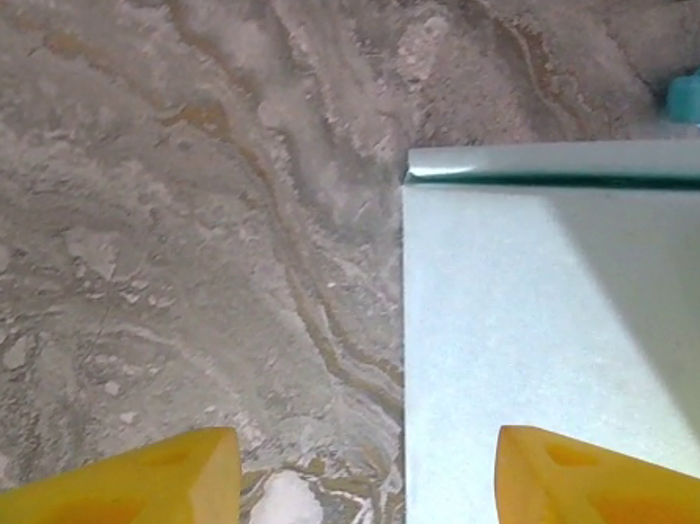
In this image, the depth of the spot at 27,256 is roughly 104 mm.
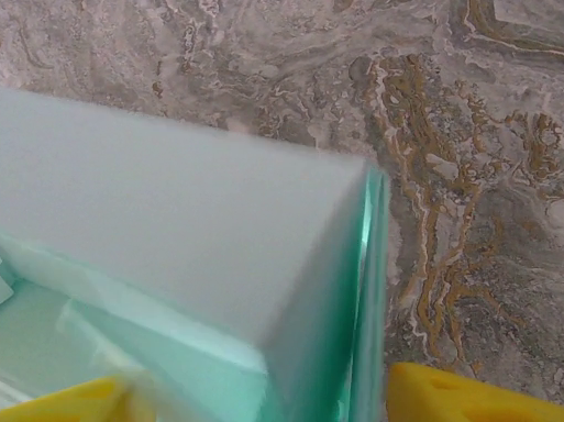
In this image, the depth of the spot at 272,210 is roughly 101 mm.
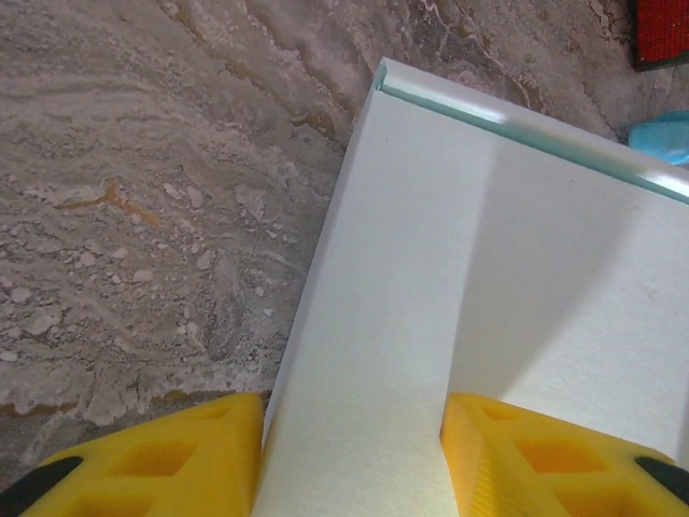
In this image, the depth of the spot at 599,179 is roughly 108 mm.
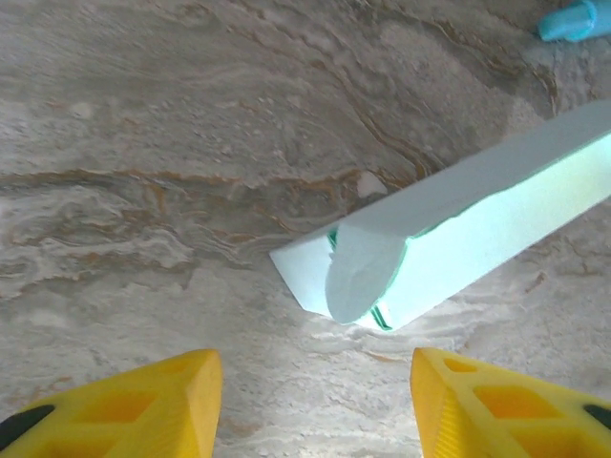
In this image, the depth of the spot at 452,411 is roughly 67 mm.
